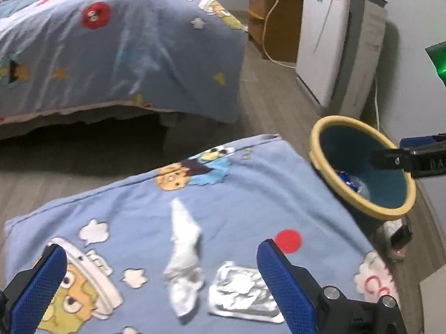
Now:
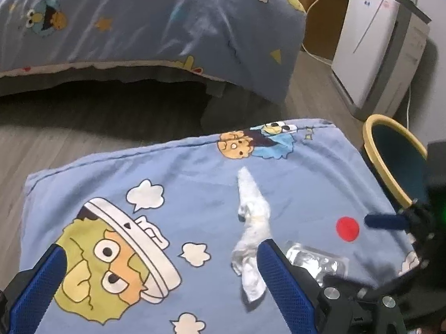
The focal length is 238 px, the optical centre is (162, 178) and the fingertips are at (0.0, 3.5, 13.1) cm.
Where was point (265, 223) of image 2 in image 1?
[188, 248]
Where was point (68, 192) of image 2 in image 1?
[34, 234]
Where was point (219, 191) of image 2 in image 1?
[155, 221]
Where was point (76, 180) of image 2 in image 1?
[39, 224]
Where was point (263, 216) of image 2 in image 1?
[186, 242]
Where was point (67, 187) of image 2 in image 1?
[33, 230]
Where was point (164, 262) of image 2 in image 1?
[109, 286]
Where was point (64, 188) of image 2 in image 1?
[32, 231]
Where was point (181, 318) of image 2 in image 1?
[125, 331]
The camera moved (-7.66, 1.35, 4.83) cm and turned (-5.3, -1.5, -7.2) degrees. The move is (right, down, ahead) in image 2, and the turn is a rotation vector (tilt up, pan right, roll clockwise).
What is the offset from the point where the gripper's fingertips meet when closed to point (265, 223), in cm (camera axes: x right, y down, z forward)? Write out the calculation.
In image 1: (188, 248)
Lens distortion: too large to triangulate
Depth ~ 22.5 cm
Right of the camera ~ 10.5 cm
Down from the camera ~ 4.6 cm
Offset = (right, down, depth) - fingertips = (10.5, 4.6, 22.5) - (0.0, 3.5, 13.1) = (10.5, 1.1, 9.4) cm
Between the fingers? no
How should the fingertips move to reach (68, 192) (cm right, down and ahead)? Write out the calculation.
In image 1: (34, 234)
Lens distortion: too large to triangulate
Depth ~ 28.2 cm
Right of the camera ~ -11.8 cm
Down from the camera ~ 1.7 cm
Offset = (right, down, depth) - fingertips = (-11.8, 1.7, 28.2) - (0.0, 3.5, 13.1) = (-11.8, -1.8, 15.1) cm
Between the fingers? no
